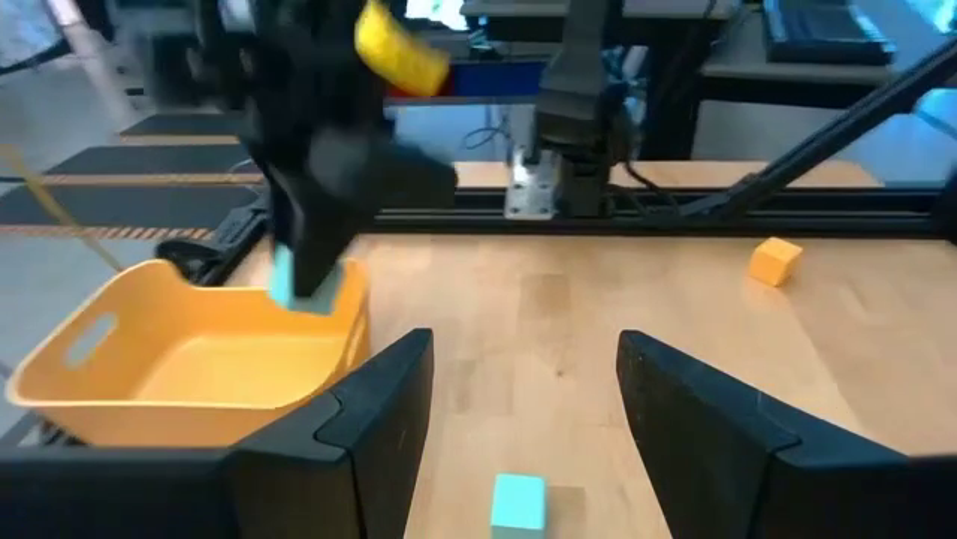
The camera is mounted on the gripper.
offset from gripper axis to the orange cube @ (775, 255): 9.8 inches right, 2.9 inches down
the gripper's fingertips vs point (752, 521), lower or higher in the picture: higher
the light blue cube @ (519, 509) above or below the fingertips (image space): below
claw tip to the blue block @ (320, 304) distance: 7.9 inches
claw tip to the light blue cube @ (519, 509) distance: 7.5 inches
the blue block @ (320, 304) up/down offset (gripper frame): 2.2 inches down
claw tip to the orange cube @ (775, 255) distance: 16.0 inches
